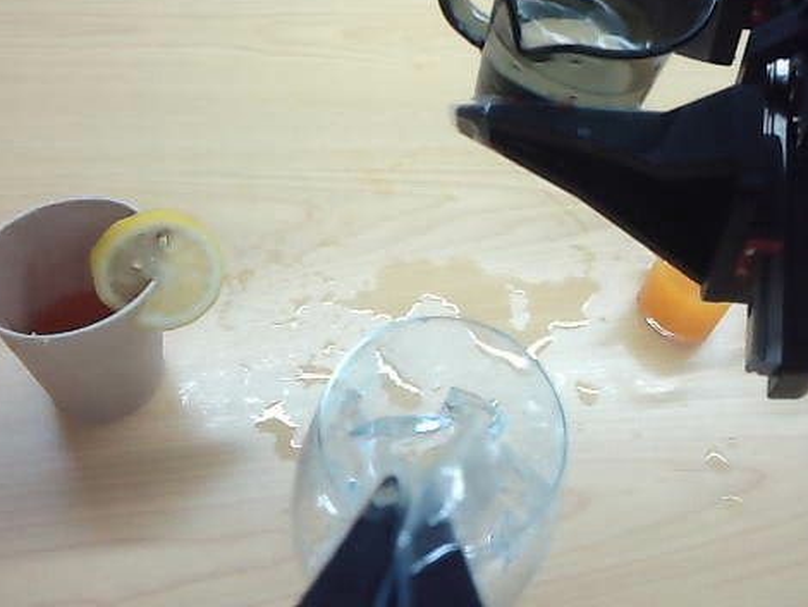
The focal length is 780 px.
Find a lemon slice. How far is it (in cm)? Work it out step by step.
Location: (164, 246)
Edge pixels: (113, 223), (202, 312)
Size in the image = √((202 − 113)² + (312 − 223)²) = 126 px
Physical size ≈ 5.3 cm
Depth = focal length × physical size ÷ size in the image = 780 × 5.3 ÷ 126 = 32.8 cm
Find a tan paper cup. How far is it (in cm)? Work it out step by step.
Location: (98, 370)
Edge pixels: (42, 204), (86, 418)
Size in the image = √((86 − 42)² + (418 − 204)²) = 218 px
Physical size ≈ 10.4 cm
Depth = focal length × physical size ÷ size in the image = 780 × 10.4 ÷ 218 = 37.2 cm
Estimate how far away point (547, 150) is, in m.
0.208
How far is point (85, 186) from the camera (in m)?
0.474
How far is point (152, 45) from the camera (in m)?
0.568
